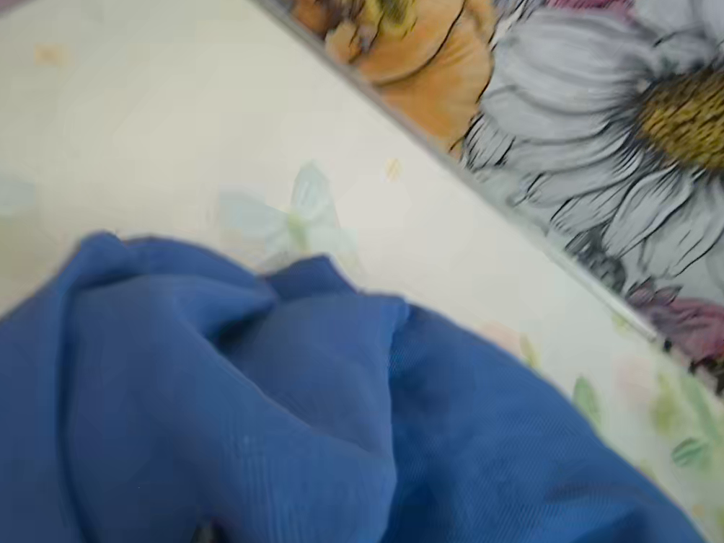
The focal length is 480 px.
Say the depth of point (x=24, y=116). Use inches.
13.0 in
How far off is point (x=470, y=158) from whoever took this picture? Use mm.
575 mm
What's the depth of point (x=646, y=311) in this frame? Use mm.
586 mm
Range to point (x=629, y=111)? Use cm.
47.8 cm
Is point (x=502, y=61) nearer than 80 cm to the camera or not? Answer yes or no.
yes
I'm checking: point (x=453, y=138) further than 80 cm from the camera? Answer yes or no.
no
